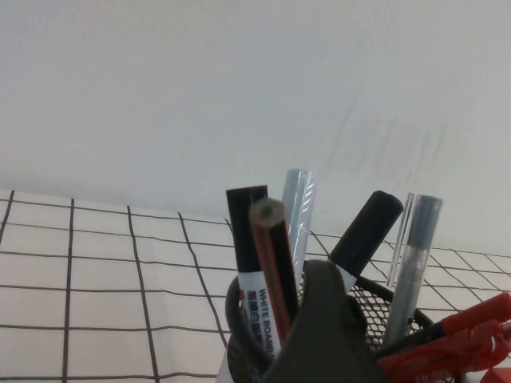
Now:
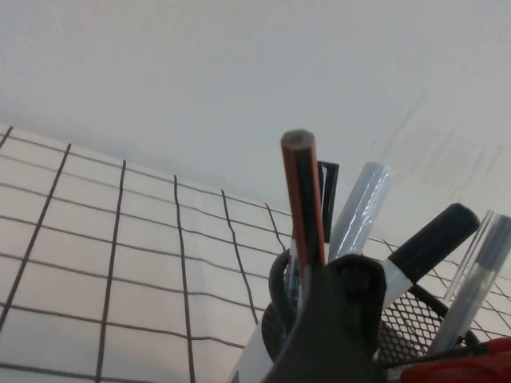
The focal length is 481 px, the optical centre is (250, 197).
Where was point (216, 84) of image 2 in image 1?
[154, 108]
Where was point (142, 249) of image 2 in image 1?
[99, 291]
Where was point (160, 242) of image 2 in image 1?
[117, 280]
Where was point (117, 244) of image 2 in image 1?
[72, 290]
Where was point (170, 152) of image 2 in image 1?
[119, 183]
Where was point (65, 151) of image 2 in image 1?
[8, 199]
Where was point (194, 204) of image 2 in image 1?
[151, 233]
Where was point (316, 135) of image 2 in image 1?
[264, 143]
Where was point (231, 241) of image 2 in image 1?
[192, 265]
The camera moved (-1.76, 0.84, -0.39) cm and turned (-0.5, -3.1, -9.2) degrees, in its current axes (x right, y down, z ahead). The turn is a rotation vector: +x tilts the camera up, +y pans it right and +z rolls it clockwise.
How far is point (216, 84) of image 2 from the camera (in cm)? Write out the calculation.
Match in image 1: (154, 108)
Lens distortion: small
Corrected for the turn = (154, 108) rotated by (0.5, 3.1, 9.2) degrees = (196, 92)
Disparity in x = 196 − 216 = -20 px
Pixels from centre = 196 − 250 = -54 px
Depth = (focal length × move right − pixels from centre × move ahead) / disparity = (481 × (-1.76) − (-54) × (-0.39)) / (-20) = (-846.56 − 21.06) / (-20) = -867.62 / (-20) = 43.4 cm
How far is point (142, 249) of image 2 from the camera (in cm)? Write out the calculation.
Match in image 1: (99, 291)
Lens distortion: small
Corrected for the turn = (99, 291) rotated by (0.5, 3.1, 9.2) degrees = (115, 262)
Disparity in x = 115 − 142 = -27 px
Pixels from centre = 115 − 250 = -135 px
Depth = (focal length × move right − pixels from centre × move ahead) / disparity = (481 × (-1.76) − (-135) × (-0.39)) / (-27) = (-846.56 − 52.65) / (-27) = -899.21 / (-27) = 33.3 cm
